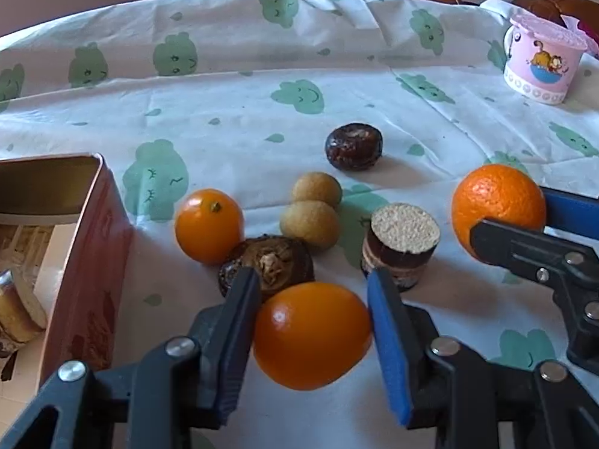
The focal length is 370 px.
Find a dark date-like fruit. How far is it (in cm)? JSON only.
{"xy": [354, 145], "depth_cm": 22.5}
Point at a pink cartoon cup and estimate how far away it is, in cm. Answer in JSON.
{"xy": [542, 50], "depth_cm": 33.0}
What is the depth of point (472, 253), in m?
0.149
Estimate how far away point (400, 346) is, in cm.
7.8
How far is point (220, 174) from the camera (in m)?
0.220
